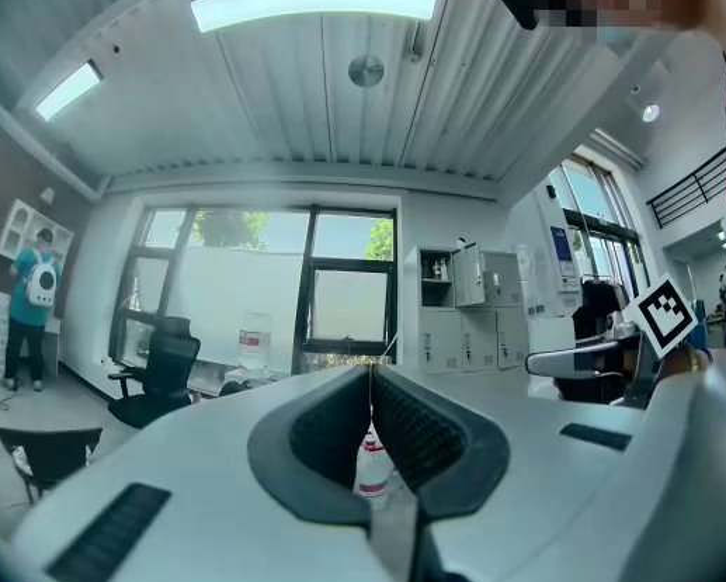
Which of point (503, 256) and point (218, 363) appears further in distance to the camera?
point (218, 363)

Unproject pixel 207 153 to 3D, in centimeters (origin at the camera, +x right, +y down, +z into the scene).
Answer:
(-192.6, -159.1, 194.3)

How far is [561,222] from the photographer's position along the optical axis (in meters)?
2.363

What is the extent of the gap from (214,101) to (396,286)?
2648 mm

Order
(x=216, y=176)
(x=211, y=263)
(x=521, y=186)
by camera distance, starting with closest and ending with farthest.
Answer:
(x=521, y=186), (x=216, y=176), (x=211, y=263)

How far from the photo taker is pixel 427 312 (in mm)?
1531

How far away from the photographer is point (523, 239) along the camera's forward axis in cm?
228.1

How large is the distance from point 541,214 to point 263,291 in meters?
3.878

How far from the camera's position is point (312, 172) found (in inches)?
84.05

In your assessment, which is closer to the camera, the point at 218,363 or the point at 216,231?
the point at 218,363

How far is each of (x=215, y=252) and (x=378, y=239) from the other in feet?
6.925

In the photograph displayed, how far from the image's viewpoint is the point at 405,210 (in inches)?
88.41

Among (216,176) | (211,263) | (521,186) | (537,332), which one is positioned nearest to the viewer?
(537,332)

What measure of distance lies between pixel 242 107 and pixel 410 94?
1547 mm

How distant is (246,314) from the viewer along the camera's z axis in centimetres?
167.4

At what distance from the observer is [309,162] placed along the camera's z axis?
215.6 centimetres

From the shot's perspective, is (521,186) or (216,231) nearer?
(521,186)

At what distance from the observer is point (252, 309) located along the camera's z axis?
2334 millimetres

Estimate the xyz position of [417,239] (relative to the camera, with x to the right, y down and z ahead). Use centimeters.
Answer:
(59.1, -54.8, 220.0)

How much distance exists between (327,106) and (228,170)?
149.5cm

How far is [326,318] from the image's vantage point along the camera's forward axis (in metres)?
2.397

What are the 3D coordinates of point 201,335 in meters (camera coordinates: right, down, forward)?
(-1.952, 0.584, 2.272)

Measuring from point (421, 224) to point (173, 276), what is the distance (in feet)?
10.667
